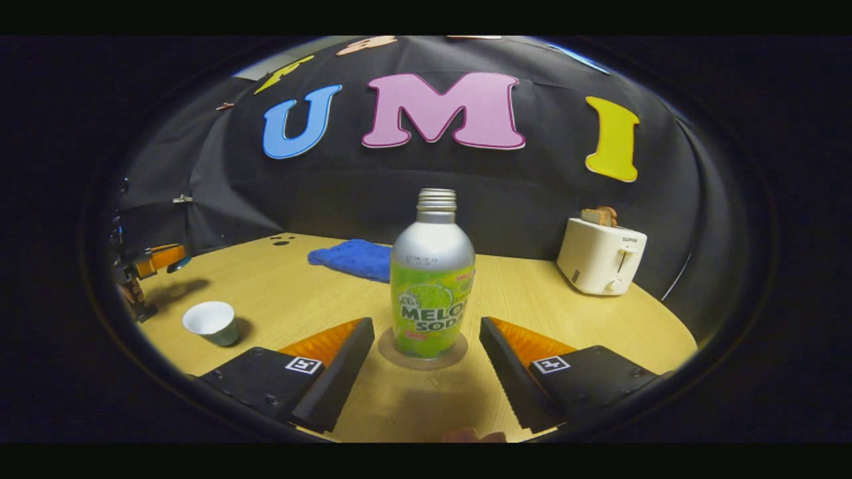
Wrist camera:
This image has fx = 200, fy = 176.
Using clock directions with 12 straight ahead, is the white toaster nearer 3 o'clock or 9 o'clock for someone in front of the camera facing it?
9 o'clock
If I flick the white toaster sideways toward whichever left-or-right border of the image is farthest, does it go left or right?
left
